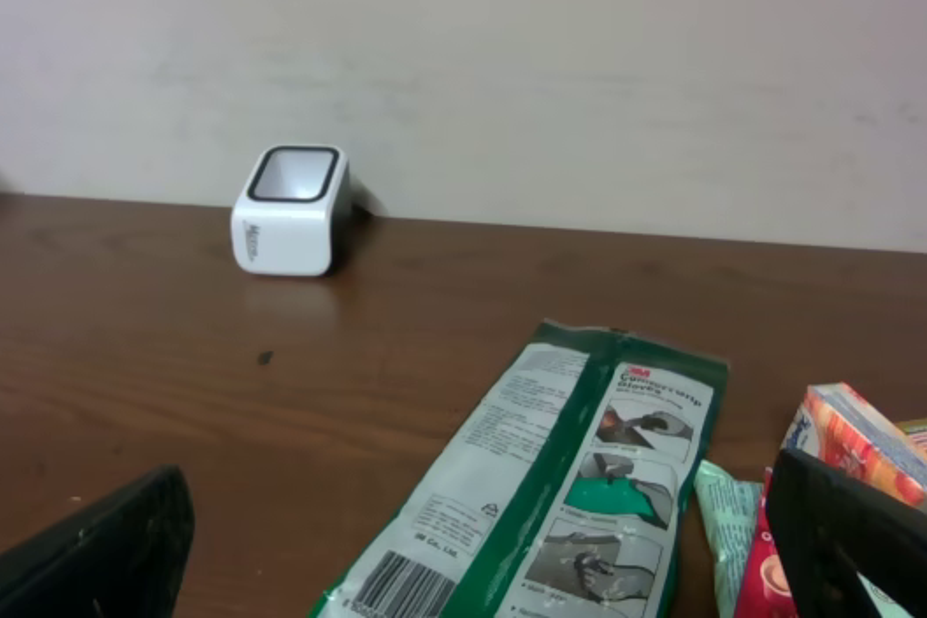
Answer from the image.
Question: Tell the distance of the fingers tips to the barcode at 406,590.
Answer: 6.8 inches

